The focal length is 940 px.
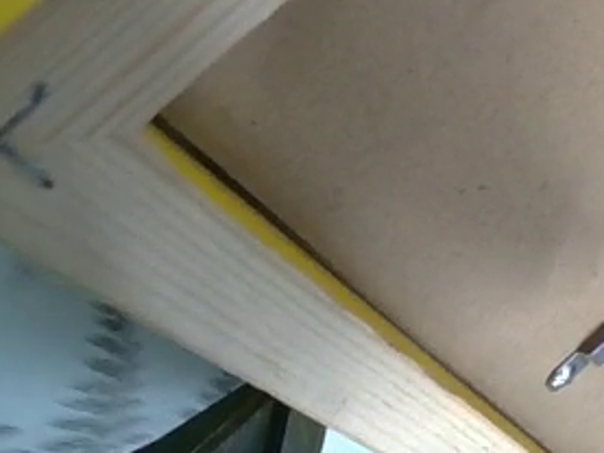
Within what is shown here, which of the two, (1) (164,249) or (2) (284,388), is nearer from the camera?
(1) (164,249)

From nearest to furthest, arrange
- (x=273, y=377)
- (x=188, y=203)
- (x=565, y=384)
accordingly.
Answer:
1. (x=188, y=203)
2. (x=273, y=377)
3. (x=565, y=384)

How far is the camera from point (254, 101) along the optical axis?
4.22 inches

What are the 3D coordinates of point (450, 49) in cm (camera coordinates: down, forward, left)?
(-2.2, 11.6, -1.8)

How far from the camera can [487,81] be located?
0.401 ft

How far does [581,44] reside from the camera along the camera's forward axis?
12.6 cm

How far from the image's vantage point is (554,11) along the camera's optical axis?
0.392 ft

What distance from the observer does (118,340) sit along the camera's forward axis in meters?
0.132

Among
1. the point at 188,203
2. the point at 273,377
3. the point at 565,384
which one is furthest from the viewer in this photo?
the point at 565,384

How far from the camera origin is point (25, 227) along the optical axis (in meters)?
0.093

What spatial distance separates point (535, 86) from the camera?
4.99 inches

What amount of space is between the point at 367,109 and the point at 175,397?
0.055m

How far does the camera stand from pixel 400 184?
0.127 m

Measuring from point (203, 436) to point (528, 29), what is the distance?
0.211 ft

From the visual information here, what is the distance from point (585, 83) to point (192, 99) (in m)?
0.059

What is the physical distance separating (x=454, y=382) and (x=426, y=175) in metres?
0.049

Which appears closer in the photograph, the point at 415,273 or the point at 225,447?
the point at 225,447

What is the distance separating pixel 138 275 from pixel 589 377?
4.72 inches

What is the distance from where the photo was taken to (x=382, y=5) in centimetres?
10.7

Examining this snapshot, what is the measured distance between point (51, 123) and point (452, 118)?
5.4cm

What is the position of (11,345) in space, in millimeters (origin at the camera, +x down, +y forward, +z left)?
(15, 124, 34)

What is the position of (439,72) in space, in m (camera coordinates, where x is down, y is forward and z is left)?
(-0.019, 0.117, -0.017)

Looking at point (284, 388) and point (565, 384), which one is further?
point (565, 384)
